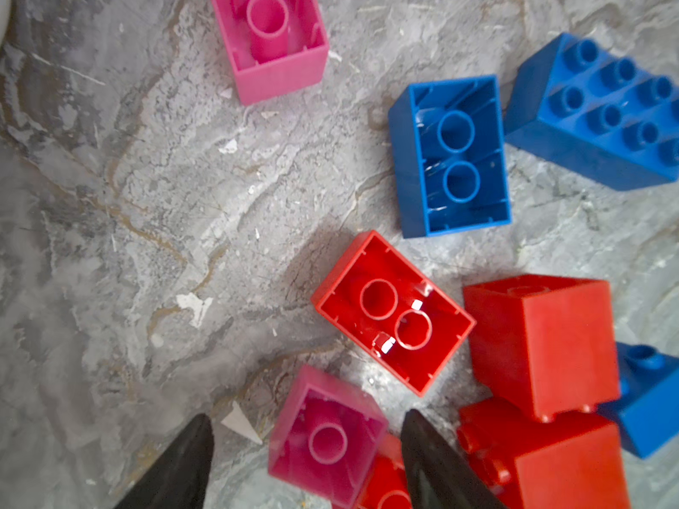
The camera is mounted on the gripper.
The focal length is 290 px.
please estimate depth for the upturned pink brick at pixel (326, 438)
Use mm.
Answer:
About 101 mm.
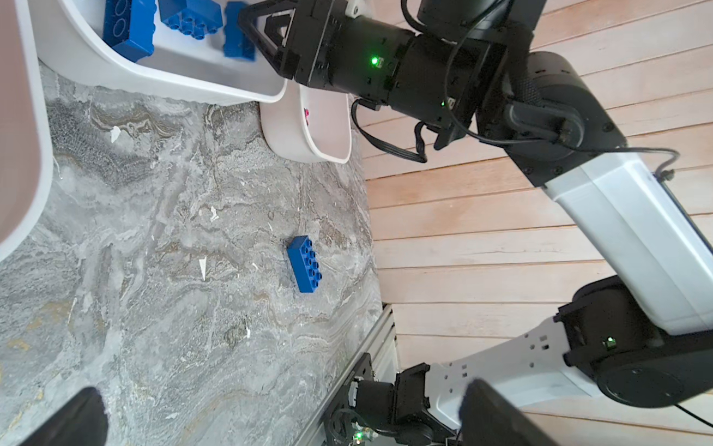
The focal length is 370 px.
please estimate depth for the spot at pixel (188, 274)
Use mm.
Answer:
About 299 mm.
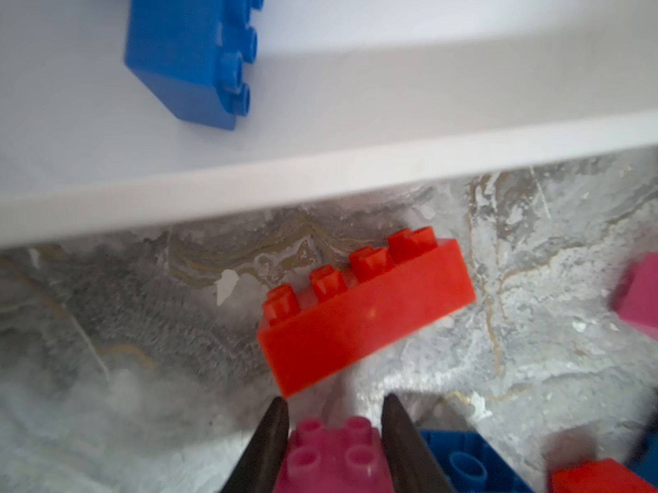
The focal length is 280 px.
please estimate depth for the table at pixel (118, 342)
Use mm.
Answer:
About 99 mm.
